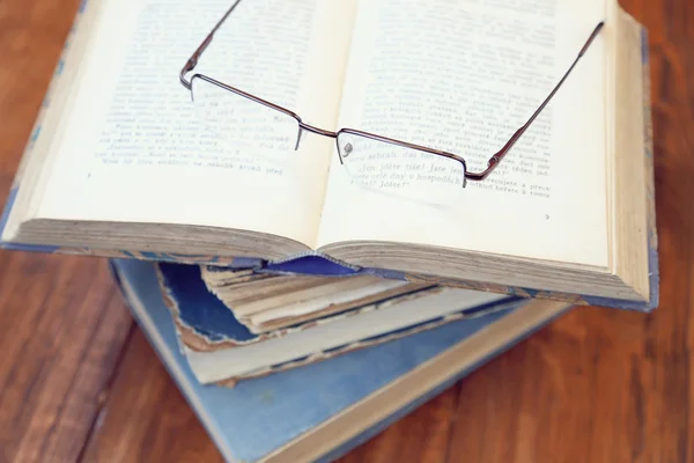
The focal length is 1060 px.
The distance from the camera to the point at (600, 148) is 44.7 centimetres.
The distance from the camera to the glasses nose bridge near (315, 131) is 44.6 centimetres.
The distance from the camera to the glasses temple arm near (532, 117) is 44.8 centimetres.
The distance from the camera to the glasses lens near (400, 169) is 43.4 centimetres.
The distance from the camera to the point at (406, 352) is 49.1 centimetres.
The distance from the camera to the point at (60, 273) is 53.3 centimetres.
